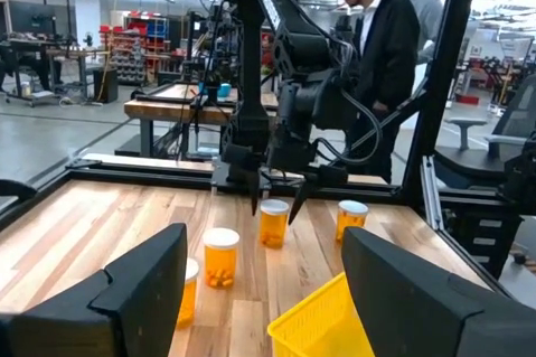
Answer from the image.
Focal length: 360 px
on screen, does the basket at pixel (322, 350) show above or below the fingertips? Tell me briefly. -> The basket at pixel (322, 350) appears below the fingertips in the image.
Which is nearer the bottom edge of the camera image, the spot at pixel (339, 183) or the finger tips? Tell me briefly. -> The finger tips are closer to the bottom edge than the spot at pixel (339, 183).
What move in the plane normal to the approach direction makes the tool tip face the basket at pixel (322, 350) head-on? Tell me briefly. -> Roughly 7.7 cm right and 23.4 cm down.
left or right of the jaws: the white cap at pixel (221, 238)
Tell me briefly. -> Hmm, left.
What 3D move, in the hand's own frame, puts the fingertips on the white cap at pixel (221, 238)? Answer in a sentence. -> Move 3.2 cm left, 16.4 cm down and 30.3 cm forward.
